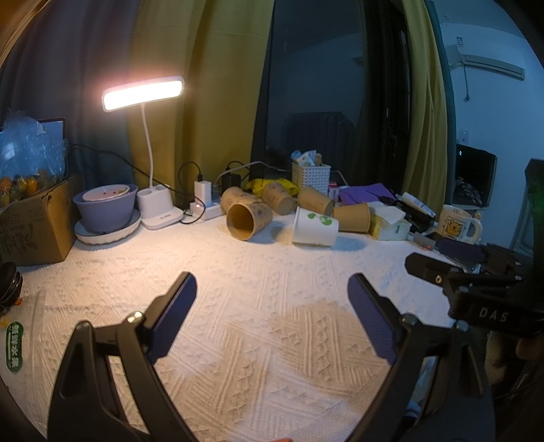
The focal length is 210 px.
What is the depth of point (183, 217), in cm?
47.6
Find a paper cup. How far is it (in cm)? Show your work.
Location: (316, 229)
Opposite edges: (313, 244), (318, 213)
Size in the image = √((318 − 313)² + (244 − 213)²) = 31 px
Physical size ≈ 5.9 cm
Depth = focal length × physical size / size in the image = 210 × 5.9 / 31 = 40.0 cm
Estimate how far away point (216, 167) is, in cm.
54.7
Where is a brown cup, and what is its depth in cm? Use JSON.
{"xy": [354, 218], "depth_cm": 42.9}
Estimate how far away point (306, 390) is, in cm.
14.1
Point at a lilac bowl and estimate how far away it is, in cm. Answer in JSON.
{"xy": [106, 215], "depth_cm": 32.2}
